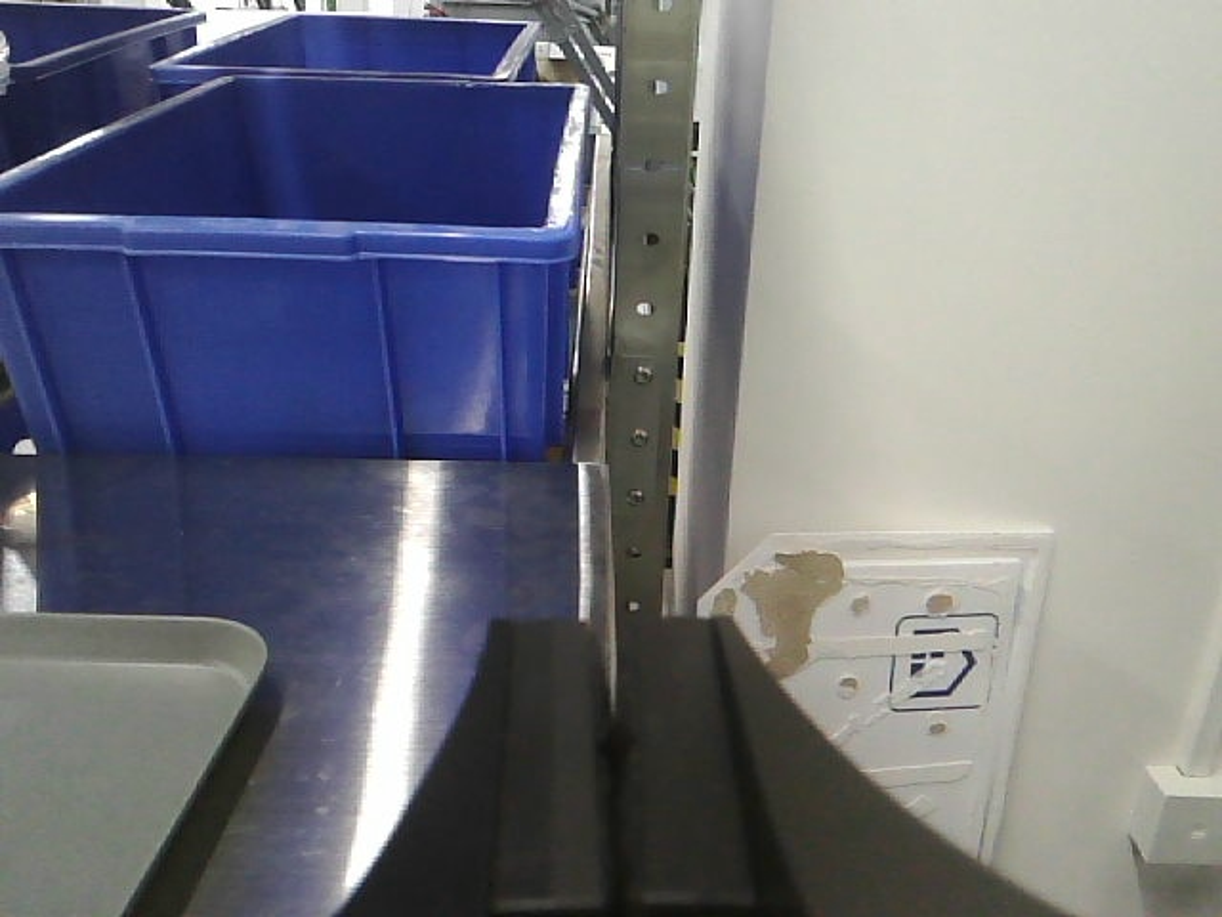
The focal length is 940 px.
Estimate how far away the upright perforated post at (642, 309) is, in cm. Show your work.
True size ≈ 5.4 cm
Endpoints: (611, 308), (684, 311)
Apparent size = √((684 − 611)² + (311 − 308)²) = 73 px
Depth = focal length × true size ÷ apparent size = 940 × 5.4 ÷ 73 = 69.5 cm
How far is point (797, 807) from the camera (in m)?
0.076
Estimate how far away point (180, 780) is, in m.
0.314
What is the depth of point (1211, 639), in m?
0.860
